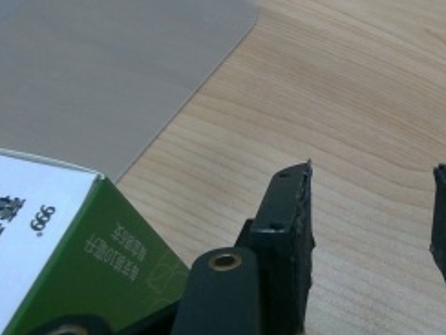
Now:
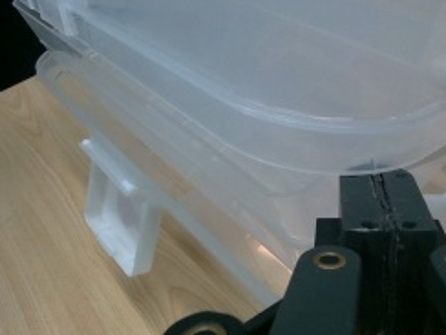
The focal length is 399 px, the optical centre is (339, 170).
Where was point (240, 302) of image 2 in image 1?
out of view
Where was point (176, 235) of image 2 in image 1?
out of view
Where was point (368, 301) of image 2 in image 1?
on the gripper
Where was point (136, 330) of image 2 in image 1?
out of view
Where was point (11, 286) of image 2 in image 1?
out of view
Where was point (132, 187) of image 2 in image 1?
out of view
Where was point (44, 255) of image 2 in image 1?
out of view
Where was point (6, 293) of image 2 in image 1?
out of view
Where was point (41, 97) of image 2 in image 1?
out of view
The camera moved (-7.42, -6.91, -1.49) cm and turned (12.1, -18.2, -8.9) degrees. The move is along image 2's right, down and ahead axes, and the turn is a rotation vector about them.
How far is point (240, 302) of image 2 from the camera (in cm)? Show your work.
In image 1: out of view, so can't triangulate
Depth ≈ 25.3 cm
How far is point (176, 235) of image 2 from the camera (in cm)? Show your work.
In image 1: out of view, so can't triangulate
Depth ≈ 29.8 cm
